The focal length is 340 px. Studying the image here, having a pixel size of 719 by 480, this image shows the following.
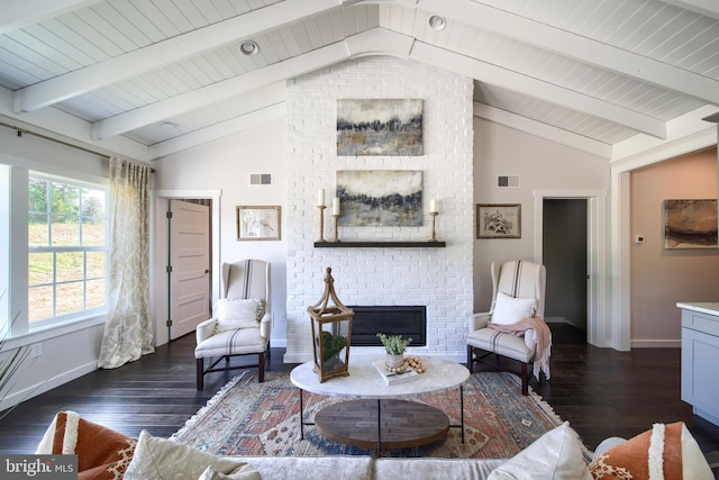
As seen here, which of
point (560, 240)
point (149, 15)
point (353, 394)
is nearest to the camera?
point (353, 394)

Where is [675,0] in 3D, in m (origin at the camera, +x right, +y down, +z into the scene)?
(1.89, -1.43, 2.04)

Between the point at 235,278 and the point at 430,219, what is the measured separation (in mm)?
2345

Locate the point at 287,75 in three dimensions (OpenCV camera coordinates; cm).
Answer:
(-77, -174, 364)

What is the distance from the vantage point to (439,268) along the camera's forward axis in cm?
391

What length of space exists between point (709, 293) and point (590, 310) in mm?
1336

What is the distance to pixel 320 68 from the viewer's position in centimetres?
382

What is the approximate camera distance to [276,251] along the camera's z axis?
440cm

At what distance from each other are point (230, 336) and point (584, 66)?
13.5 ft

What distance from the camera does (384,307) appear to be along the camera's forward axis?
3904mm

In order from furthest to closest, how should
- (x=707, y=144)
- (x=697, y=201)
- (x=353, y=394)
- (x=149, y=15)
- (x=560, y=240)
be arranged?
(x=560, y=240)
(x=697, y=201)
(x=707, y=144)
(x=149, y=15)
(x=353, y=394)

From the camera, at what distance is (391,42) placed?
12.1 ft

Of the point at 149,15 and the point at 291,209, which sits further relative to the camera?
the point at 291,209

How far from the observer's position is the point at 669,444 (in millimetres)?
888

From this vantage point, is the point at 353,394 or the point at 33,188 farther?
the point at 33,188

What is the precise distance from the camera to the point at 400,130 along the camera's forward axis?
3916 millimetres

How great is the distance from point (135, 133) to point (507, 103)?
443 cm

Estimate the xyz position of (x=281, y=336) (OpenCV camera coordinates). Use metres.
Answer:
(-1.00, 1.24, 4.40)

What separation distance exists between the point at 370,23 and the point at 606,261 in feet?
13.1

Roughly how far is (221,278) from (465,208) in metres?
2.88

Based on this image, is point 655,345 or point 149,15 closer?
point 149,15

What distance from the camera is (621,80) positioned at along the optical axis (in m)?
3.08

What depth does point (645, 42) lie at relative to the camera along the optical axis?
2.58m
